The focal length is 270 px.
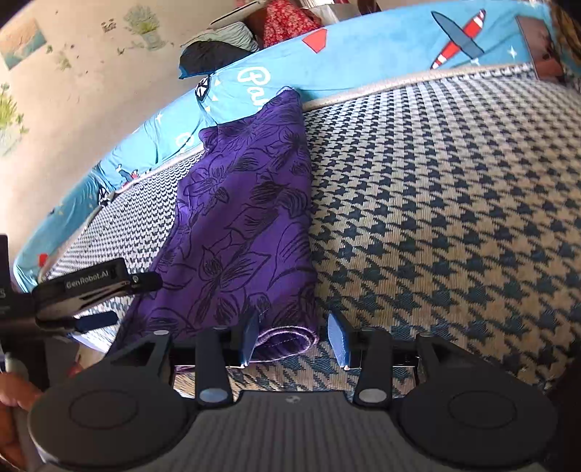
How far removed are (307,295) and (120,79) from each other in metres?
1.923

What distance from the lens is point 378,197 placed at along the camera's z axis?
0.238m

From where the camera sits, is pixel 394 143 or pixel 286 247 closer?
pixel 286 247

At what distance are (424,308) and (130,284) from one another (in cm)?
21.4

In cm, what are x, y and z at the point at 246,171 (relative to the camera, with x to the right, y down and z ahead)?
(-5.9, -10.3, 33.2)

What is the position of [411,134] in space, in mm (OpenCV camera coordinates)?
(147, -145, 288)

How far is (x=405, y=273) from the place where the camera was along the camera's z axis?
0.173 m

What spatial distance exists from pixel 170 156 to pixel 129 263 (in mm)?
497

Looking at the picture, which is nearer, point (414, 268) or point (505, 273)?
point (505, 273)

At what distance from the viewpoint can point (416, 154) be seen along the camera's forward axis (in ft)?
0.843

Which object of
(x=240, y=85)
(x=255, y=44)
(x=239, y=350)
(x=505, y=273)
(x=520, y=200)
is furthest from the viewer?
(x=255, y=44)

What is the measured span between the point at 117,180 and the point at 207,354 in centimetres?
115.3

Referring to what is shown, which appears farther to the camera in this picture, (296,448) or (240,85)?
(240,85)

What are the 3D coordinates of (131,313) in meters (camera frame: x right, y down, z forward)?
(-0.186, 0.071, 0.267)

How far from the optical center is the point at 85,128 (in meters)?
1.134

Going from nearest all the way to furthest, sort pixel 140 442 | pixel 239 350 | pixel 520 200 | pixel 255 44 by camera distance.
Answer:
1. pixel 140 442
2. pixel 239 350
3. pixel 520 200
4. pixel 255 44

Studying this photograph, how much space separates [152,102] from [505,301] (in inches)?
78.53

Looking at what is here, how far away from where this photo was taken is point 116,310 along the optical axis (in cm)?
32.9

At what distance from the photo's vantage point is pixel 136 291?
0.198 meters

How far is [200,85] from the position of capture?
607 mm

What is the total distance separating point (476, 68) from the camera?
340 millimetres

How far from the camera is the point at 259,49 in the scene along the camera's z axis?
1.346 m

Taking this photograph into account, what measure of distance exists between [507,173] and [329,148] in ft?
0.781
